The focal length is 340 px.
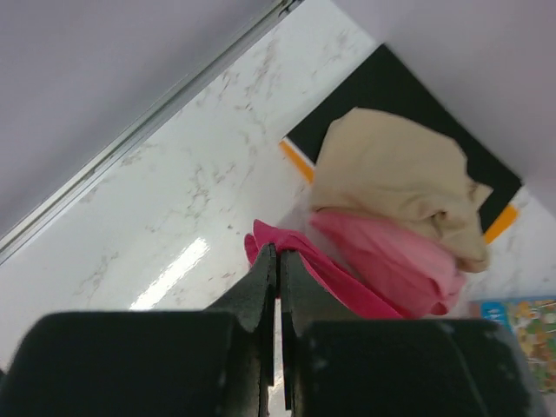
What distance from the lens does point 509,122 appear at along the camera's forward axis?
476 millimetres

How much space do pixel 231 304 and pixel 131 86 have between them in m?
0.46

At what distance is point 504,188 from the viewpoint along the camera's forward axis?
52.8 centimetres

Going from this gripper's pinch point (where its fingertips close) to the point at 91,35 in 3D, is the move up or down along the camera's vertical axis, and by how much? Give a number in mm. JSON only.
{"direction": "up", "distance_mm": 197}

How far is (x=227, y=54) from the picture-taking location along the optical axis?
0.53 metres

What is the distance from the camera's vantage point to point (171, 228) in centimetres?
47.2

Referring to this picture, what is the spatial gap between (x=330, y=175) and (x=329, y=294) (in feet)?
1.18

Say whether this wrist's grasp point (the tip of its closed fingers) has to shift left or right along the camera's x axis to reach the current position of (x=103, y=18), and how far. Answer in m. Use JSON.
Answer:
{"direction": "left", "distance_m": 0.180}

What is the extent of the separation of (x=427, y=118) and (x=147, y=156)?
16.76 inches

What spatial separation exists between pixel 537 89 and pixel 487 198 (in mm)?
168

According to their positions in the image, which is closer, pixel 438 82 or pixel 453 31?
pixel 453 31

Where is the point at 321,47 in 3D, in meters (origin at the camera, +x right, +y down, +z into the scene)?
(0.060, -0.256, 0.534)

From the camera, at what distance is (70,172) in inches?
19.38

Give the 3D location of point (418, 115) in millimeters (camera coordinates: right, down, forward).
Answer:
(210, -147, 525)

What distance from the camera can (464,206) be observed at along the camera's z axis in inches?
16.38

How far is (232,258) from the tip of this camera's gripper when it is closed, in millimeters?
339

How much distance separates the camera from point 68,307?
0.44 m

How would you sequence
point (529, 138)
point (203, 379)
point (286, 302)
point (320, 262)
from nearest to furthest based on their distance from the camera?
point (203, 379)
point (286, 302)
point (320, 262)
point (529, 138)

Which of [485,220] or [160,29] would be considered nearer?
[160,29]

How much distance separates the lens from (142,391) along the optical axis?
0.03 meters

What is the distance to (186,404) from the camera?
0.03 metres

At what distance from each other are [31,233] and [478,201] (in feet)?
2.06

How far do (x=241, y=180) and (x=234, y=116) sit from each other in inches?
3.78

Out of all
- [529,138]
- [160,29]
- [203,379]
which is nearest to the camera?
[203,379]

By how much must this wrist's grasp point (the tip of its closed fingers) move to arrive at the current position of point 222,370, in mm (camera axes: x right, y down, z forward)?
(-5, -2, -115)

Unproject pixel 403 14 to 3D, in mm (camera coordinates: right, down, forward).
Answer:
(168, -272, 469)

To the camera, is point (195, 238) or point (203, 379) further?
point (195, 238)
